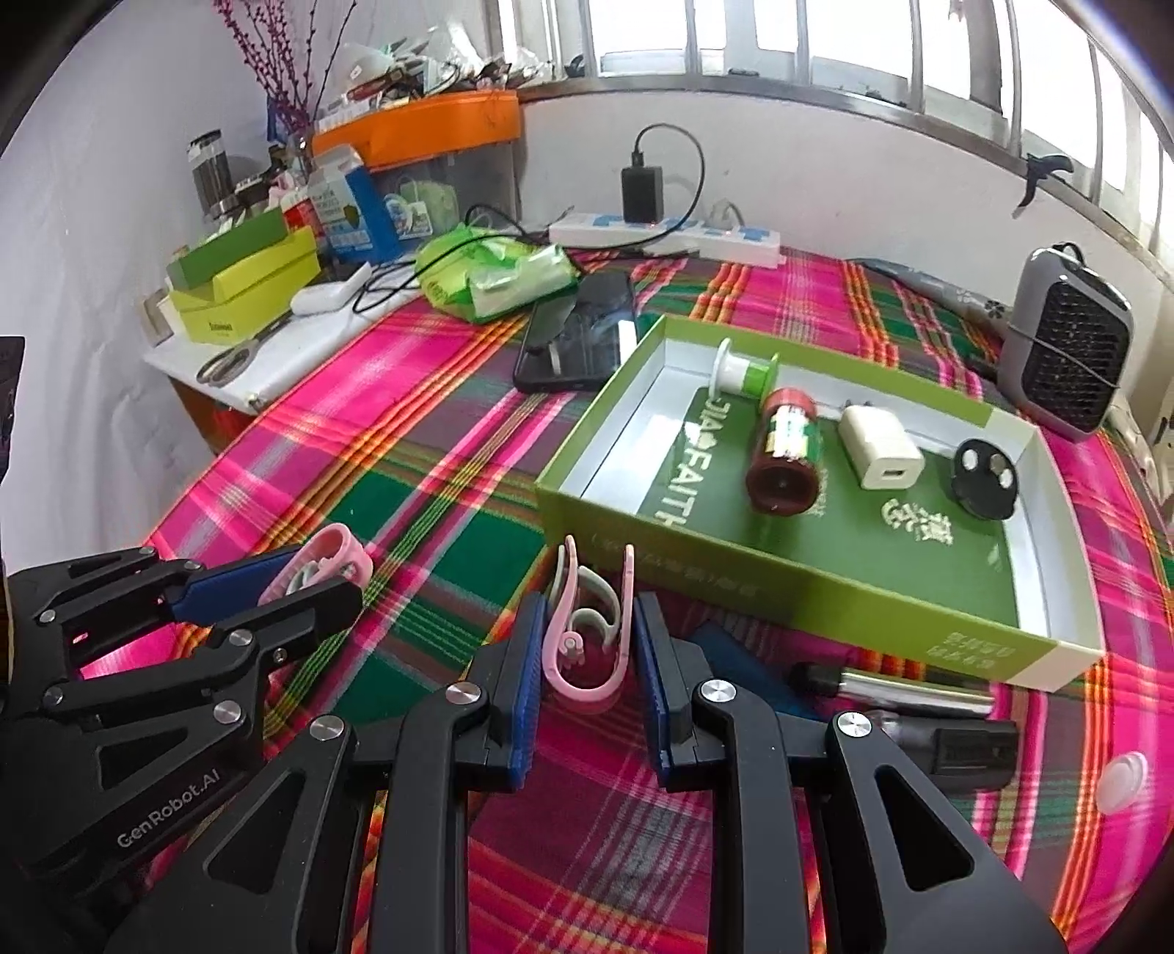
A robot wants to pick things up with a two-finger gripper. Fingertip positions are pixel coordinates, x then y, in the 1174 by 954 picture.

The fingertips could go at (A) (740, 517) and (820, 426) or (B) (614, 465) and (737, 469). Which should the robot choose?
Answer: A

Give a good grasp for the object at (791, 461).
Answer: [[728, 440], [822, 434]]

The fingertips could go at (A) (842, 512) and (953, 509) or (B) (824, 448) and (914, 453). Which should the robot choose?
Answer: B

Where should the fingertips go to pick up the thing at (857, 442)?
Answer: [[830, 480], [937, 478]]

